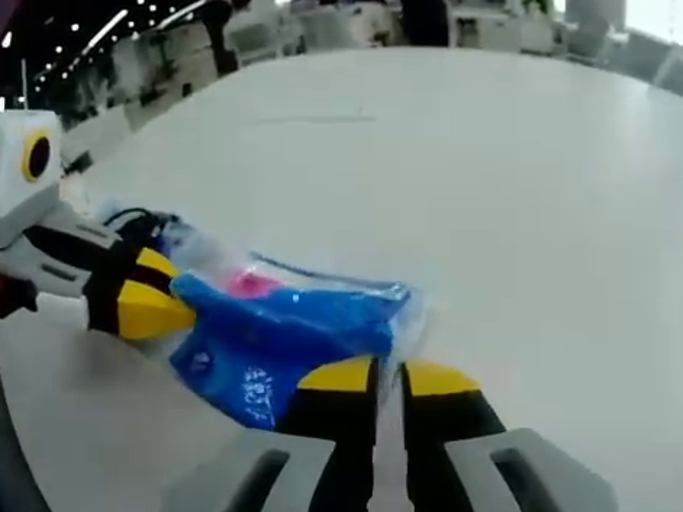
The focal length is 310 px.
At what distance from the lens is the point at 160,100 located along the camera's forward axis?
13.400ft

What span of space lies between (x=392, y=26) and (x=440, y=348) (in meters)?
2.893

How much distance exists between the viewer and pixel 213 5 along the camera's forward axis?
235.1 cm

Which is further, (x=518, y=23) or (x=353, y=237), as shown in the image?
(x=518, y=23)

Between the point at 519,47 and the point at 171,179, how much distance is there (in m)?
3.012

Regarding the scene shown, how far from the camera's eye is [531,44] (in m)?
1.923

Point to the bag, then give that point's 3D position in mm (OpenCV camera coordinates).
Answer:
(154,231), at (-178, -18, 252)

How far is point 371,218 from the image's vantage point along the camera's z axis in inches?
9.46

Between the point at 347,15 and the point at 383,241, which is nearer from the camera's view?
the point at 383,241

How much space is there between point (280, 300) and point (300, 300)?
11mm

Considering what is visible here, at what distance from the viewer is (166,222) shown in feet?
0.927

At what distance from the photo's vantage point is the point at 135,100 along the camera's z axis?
4.006 metres

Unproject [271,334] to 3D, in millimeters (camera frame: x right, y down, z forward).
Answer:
(-37, 41, 154)

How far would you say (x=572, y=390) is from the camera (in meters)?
0.115

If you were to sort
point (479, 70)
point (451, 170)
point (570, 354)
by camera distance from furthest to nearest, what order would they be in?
point (479, 70), point (451, 170), point (570, 354)

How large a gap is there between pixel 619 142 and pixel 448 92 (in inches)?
11.11

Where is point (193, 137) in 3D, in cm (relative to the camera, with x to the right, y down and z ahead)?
(-28.2, -21.0, 49.4)

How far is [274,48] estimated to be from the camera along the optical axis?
232.9 centimetres
